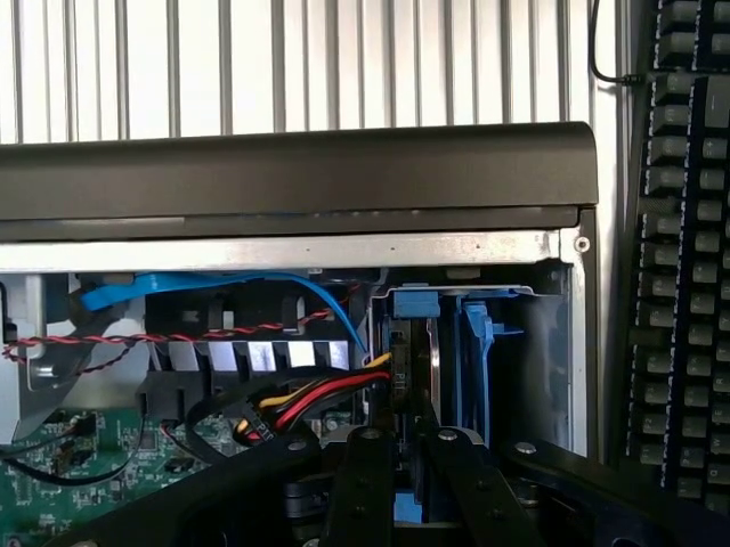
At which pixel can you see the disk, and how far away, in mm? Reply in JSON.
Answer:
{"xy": [416, 359], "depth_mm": 166}

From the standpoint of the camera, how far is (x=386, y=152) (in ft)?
0.48

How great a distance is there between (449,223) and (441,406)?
0.302 feet

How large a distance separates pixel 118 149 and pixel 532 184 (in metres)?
0.14

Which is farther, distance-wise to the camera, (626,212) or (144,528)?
(626,212)

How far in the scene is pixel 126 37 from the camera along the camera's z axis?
0.33 metres

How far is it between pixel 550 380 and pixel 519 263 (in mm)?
58

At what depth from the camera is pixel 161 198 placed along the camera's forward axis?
0.15m

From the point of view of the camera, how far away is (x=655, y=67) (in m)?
0.28

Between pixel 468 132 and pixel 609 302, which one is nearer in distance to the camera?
pixel 468 132

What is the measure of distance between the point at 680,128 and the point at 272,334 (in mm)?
270

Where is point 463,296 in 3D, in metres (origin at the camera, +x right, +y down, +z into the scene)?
(0.040, 0.008, 0.184)

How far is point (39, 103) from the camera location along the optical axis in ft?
1.09

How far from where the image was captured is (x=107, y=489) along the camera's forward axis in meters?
0.31

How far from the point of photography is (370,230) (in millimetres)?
147

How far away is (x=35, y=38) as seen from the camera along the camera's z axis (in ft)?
1.09

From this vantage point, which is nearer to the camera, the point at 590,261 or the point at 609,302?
the point at 590,261

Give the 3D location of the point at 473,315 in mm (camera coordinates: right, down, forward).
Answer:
(43, 15, 178)
